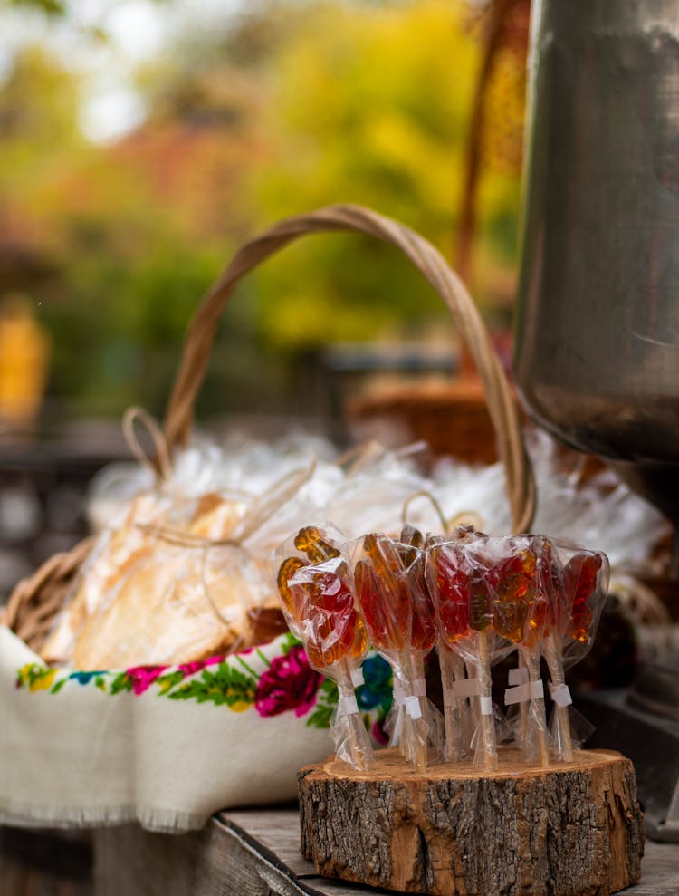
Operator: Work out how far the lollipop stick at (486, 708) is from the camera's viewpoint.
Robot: about 38.3 inches
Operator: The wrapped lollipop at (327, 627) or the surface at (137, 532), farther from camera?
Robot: the surface at (137, 532)
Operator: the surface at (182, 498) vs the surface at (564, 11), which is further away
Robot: the surface at (182, 498)
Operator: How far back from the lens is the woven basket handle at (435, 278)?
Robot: about 47.3 inches
